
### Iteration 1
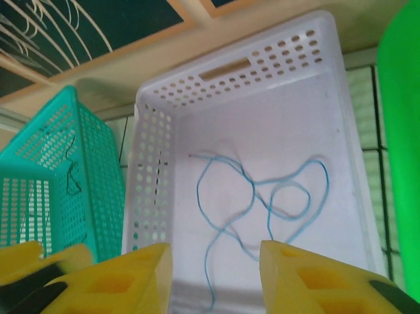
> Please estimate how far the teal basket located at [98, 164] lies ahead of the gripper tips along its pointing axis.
27.6 centimeters
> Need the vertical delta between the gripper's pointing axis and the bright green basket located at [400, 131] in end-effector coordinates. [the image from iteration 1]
up: 1.1 centimeters

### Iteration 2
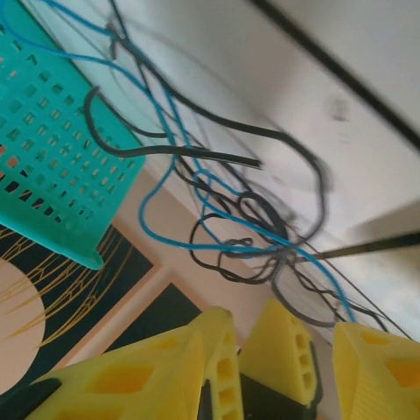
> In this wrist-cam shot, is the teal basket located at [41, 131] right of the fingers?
no

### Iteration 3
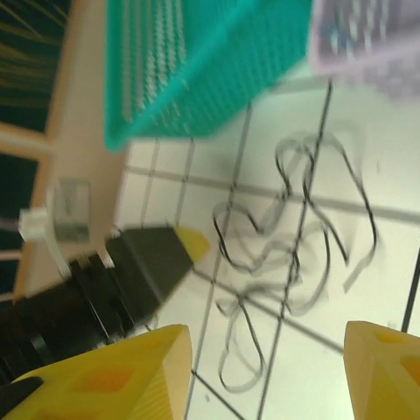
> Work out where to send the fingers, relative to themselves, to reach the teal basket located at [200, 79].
left: 4.9 centimeters / up: 4.7 centimeters / forward: 21.4 centimeters

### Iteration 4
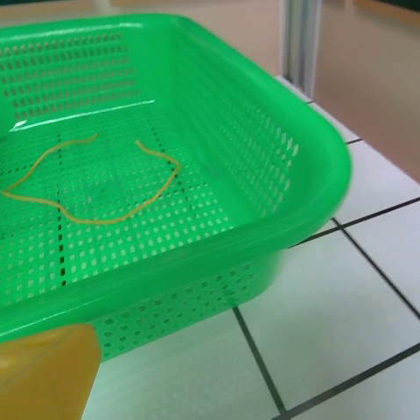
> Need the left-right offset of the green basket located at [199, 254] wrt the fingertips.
left: 2.4 centimeters
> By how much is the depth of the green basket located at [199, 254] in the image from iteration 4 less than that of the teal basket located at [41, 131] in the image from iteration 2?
10.3 centimeters
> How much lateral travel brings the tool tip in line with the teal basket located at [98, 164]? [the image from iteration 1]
left: 17.0 centimeters
